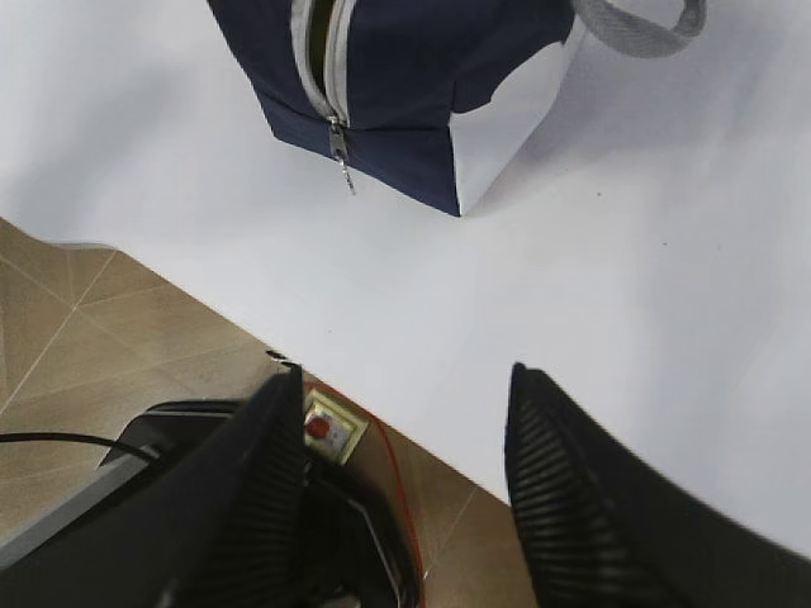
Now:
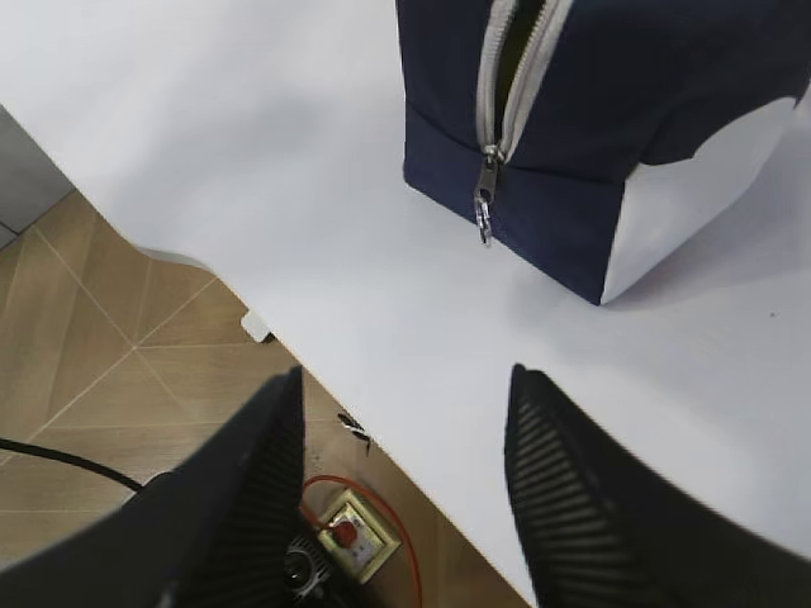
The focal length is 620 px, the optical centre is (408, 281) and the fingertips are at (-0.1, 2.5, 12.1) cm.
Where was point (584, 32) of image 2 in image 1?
[367, 32]
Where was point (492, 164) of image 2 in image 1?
[336, 130]
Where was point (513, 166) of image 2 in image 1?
[354, 129]
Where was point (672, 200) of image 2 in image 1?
[489, 133]
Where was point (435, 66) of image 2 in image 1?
[262, 60]
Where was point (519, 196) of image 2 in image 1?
[368, 149]
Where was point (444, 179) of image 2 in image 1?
[304, 139]
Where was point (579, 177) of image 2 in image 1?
[410, 129]
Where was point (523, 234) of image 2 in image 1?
[384, 176]
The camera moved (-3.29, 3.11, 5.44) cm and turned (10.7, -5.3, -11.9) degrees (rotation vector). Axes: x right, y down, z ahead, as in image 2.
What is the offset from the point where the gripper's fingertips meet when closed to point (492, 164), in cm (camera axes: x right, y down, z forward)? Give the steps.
Match in image 1: (336, 130)
Lens distortion: small
With the camera's turn undone = (336, 130) rotated by (-10.7, 5.3, 11.9) degrees = (414, 243)
Shift in y = 243 − 164 = 79 px
Pixels from centre = 243 − 281 = -38 px
Depth = (focal length × move down − pixels from centre × move ahead) / shift = (620 × 3.11 − (-38) × 5.44) / 79 = (1928.2 − (-206.72)) / 79 = 2134.92 / 79 = 27.0 cm
Right of the camera = (x − centre x) × depth / focal length = (492 − 408) × 27.0 / 620 = 3.7 cm
Down from the camera = (y − centre y) × depth / focal length = (164 − 281) × 27.0 / 620 = -5.1 cm
From the fingertips = (right, down, depth) − fingertips = (3.7, -5.1, 27.0) − (-0.1, 2.5, 12.1) = (3.8, -7.6, 14.9) cm
Between the fingers? no
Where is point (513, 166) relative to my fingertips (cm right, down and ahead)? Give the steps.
Match in image 1: (354, 129)
Lens distortion: small
With the camera's turn undone = (354, 129) rotated by (-10.7, 5.3, 11.9) degrees = (432, 245)
Shift in x = 432 − 513 = -81 px
Pixels from centre = 432 − 408 = 24 px
Depth = (focal length × move right − pixels from centre × move ahead) / shift = (620 × (-3.29) − 24 × 5.44) / (-81) = (-2039.8 − 130.56) / (-81) = -2170.36 / (-81) = 26.8 cm
Right of the camera = (x − centre x) × depth / focal length = (513 − 408) × 26.8 / 620 = 4.5 cm
Down from the camera = (y − centre y) × depth / focal length = (166 − 281) × 26.8 / 620 = -5.0 cm
From the fingertips = (right, down, depth) − fingertips = (4.5, -5.0, 26.8) − (-0.1, 2.5, 12.1) = (4.6, -7.5, 14.7) cm
Between the fingers? no
